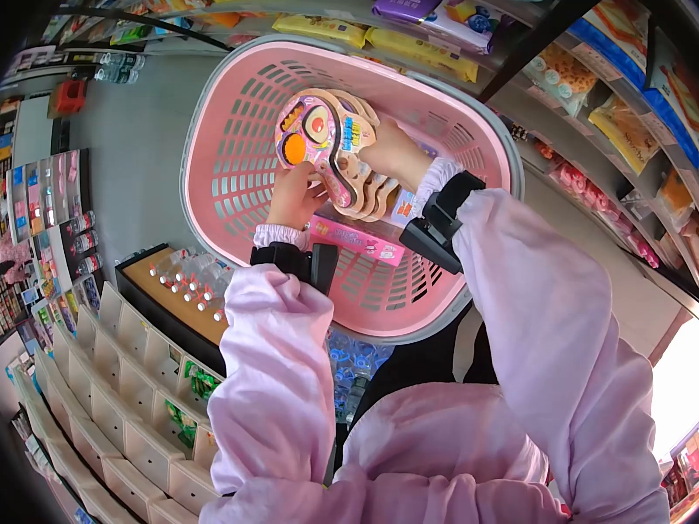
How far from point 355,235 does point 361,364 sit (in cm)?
69.2

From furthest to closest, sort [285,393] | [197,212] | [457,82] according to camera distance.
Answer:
[457,82]
[197,212]
[285,393]

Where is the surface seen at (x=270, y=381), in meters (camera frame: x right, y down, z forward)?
(-0.073, 0.107, 0.218)

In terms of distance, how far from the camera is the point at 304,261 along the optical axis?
32.2 cm

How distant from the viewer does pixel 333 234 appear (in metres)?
0.440

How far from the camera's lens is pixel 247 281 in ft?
0.869

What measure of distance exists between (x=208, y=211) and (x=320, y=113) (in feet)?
0.747

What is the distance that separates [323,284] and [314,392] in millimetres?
133

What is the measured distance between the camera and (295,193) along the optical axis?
32.6 cm

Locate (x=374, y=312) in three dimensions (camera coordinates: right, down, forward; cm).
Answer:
(3.4, 6.9, 36.3)

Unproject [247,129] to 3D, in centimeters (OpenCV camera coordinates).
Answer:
(-17.1, -21.3, 37.6)

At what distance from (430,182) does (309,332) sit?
16.7 centimetres

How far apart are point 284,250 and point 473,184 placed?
0.207m

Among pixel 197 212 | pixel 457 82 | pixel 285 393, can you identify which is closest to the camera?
pixel 285 393

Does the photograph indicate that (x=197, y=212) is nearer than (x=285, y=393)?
No

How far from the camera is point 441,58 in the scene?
1.333ft

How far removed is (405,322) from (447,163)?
0.195 m

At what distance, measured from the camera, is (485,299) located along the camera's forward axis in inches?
6.28

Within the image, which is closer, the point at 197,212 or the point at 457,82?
the point at 197,212

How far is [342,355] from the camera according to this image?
102.8cm

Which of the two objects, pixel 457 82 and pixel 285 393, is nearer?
pixel 285 393

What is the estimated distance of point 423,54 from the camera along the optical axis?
413 mm

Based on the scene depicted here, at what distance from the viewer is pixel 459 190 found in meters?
0.198
